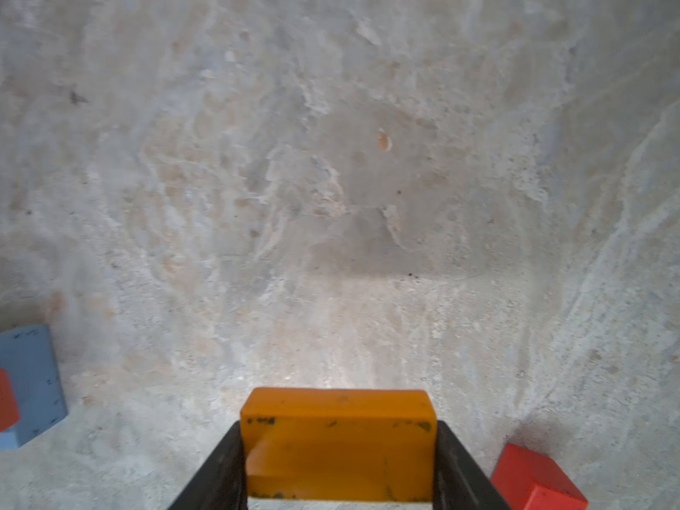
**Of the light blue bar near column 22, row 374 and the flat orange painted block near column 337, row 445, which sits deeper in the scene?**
Of the light blue bar near column 22, row 374 and the flat orange painted block near column 337, row 445, the one with the larger depth is the light blue bar.

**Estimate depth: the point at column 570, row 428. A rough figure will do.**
The range from the camera to the point at column 570, row 428 is 17 cm.

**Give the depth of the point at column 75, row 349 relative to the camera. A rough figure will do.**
The depth of the point at column 75, row 349 is 18 cm.

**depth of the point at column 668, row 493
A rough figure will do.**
The picture puts the point at column 668, row 493 at a depth of 16 cm.

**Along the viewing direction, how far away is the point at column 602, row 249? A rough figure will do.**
The distance between the lens and the point at column 602, row 249 is 16 cm.

